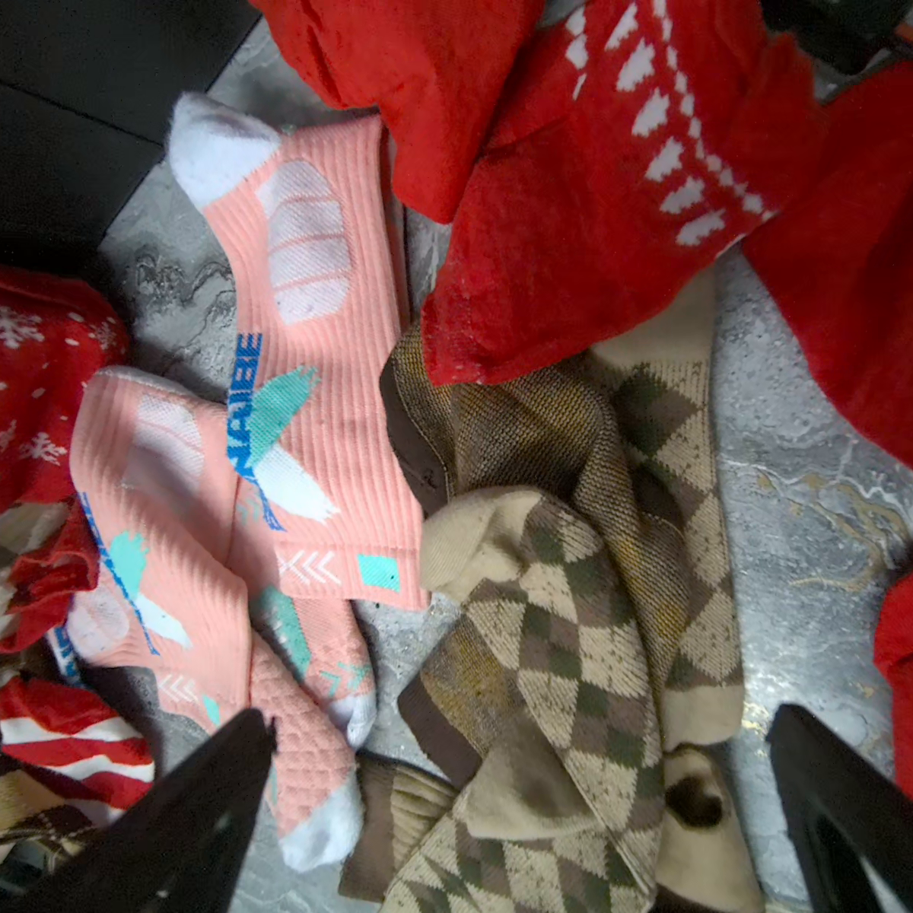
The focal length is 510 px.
What left-right and up-down translation of the end effector aligns it with the red sock @ <653, 141>, leaving depth alone (millimetres)? Reply in plain English.
It needs 37mm right and 97mm up.
How far ahead along the tool axis is the red sock @ <653, 141> from the TCP (millimetres)? Reply in plain English.
118mm along the approach axis.
